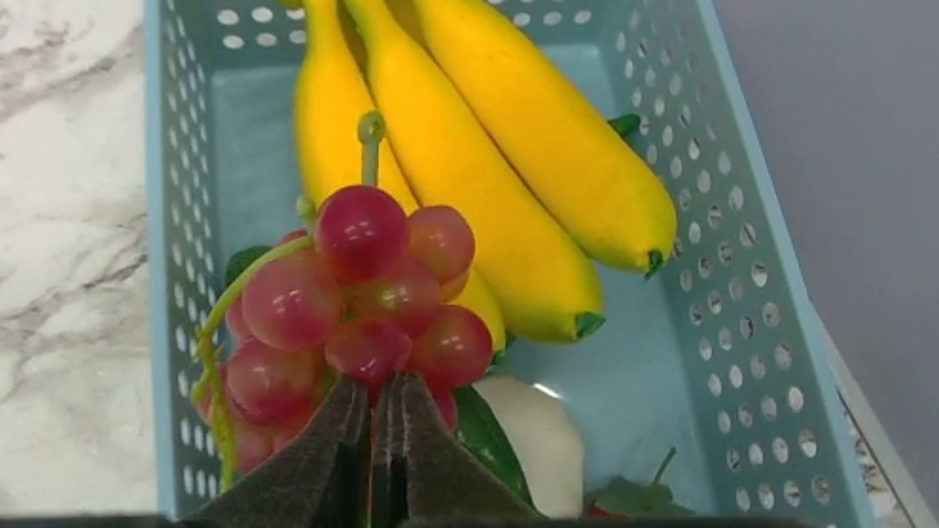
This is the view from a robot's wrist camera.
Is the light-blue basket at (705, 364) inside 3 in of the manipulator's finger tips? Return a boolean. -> False
